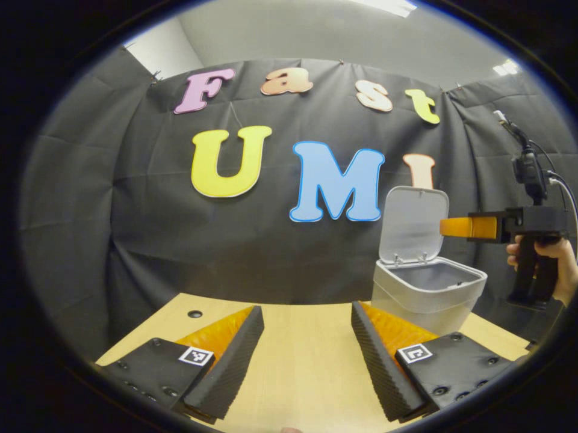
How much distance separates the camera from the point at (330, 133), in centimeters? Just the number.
54

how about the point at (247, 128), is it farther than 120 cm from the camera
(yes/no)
no

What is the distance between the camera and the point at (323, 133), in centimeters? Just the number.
54

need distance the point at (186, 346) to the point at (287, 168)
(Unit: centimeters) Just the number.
54

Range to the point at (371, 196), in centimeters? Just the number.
54

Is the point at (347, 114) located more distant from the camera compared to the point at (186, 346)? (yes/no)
yes

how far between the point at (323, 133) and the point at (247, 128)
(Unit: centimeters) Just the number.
24

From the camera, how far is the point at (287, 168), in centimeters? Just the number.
55

